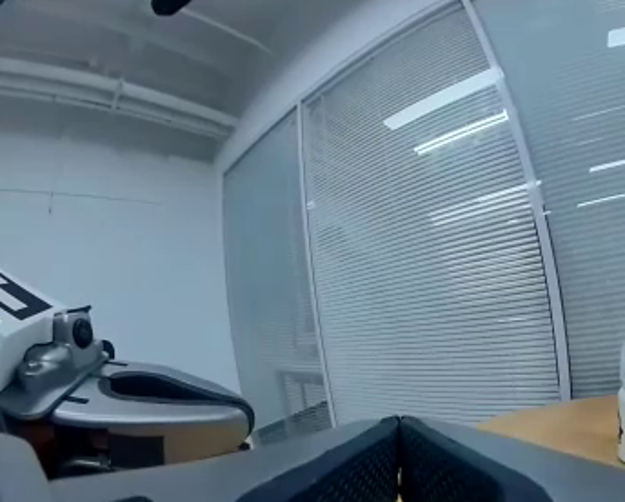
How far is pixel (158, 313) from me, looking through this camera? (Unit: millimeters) Approximately 2041 mm.
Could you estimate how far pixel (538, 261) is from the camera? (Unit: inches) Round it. Approximately 25 in.
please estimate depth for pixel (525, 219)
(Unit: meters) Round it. Approximately 0.68 m.
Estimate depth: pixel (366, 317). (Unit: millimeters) Approximately 1141 mm.
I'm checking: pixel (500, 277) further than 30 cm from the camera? Yes.
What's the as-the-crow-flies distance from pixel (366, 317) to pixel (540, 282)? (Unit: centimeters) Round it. Approximately 71 cm.
